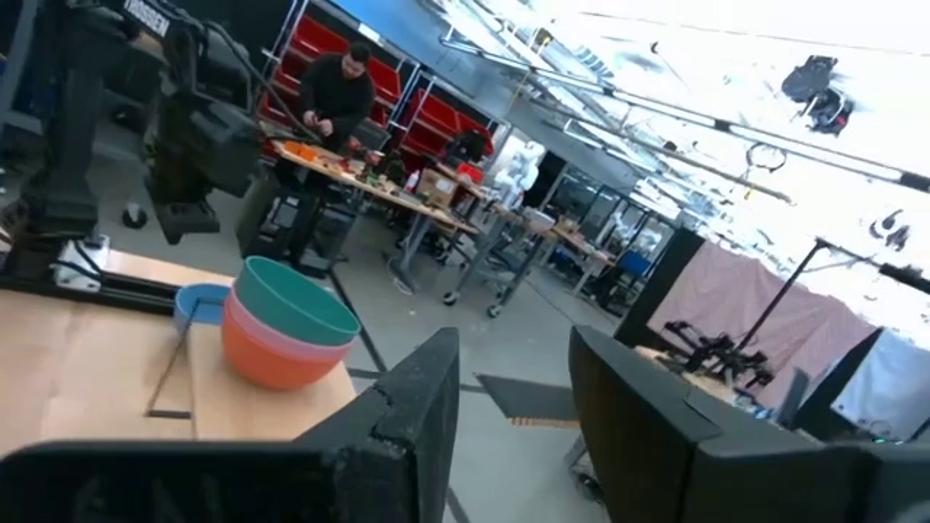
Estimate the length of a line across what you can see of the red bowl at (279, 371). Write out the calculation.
True size ≈ 11.2 cm
Opposite edges: (222, 340), (326, 373)
Apparent size = √((326 - 222)² + (373 - 340)²) = 109 px
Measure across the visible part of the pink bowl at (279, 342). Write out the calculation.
True size ≈ 12.2 cm
Opposite edges: (224, 306), (334, 357)
Apparent size = √((334 - 224)² + (357 - 306)²) = 121 px
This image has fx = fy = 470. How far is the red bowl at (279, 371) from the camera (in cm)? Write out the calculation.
Distance = focal length × true size / apparent size = 470 × 11.2 / 109 = 48.3 cm
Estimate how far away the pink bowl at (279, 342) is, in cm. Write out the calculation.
Distance = focal length × true size / apparent size = 470 × 12.2 / 121 = 47.4 cm
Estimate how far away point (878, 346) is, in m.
3.431
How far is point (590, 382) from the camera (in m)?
0.090
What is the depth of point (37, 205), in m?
0.624
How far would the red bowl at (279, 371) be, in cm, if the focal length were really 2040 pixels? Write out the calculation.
Distance = focal length × true size / apparent size = 2040 × 11.2 / 109 = 209.6 cm
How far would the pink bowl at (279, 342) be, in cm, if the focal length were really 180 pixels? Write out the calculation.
Distance = focal length × true size / apparent size = 180 × 12.2 / 121 = 18.1 cm
